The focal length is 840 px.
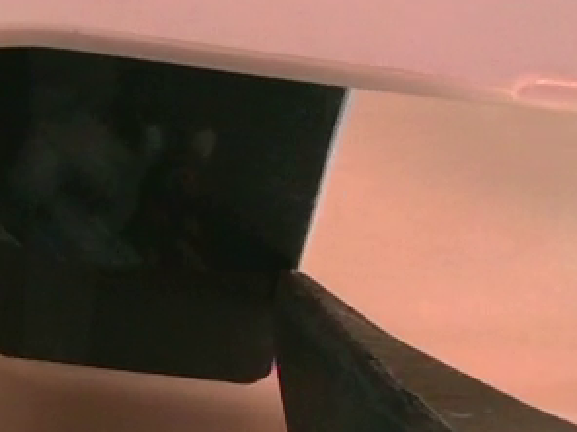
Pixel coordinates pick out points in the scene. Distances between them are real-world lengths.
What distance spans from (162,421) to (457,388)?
0.078 metres

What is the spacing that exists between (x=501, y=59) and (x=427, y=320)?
3.41 inches

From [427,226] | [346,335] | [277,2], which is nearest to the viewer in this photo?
[277,2]

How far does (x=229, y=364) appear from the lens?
15.7cm

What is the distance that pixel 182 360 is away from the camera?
15.4 cm

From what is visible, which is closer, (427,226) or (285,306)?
(285,306)

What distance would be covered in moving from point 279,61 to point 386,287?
0.287 ft

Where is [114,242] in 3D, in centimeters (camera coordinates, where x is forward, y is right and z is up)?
(13.5, -2.9, -0.4)

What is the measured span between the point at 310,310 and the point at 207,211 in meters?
0.022

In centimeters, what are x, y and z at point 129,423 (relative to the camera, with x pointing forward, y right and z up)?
(16.0, -3.1, -4.0)

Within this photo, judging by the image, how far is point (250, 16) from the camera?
0.091 m

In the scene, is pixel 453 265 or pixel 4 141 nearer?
pixel 4 141

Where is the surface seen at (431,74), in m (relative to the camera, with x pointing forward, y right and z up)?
(0.088, 0.014, 0.014)

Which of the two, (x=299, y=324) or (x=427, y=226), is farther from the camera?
(x=427, y=226)

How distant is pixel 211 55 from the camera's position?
85 mm

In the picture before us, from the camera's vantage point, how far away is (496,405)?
0.096 meters

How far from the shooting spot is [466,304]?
0.171 m

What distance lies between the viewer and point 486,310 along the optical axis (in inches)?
6.78

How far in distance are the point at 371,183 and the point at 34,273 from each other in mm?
61

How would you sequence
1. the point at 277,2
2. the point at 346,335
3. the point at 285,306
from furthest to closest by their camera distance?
the point at 285,306, the point at 346,335, the point at 277,2

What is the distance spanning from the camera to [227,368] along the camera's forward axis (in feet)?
0.515

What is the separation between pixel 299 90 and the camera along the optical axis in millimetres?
121

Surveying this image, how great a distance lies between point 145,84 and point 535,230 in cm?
8.1
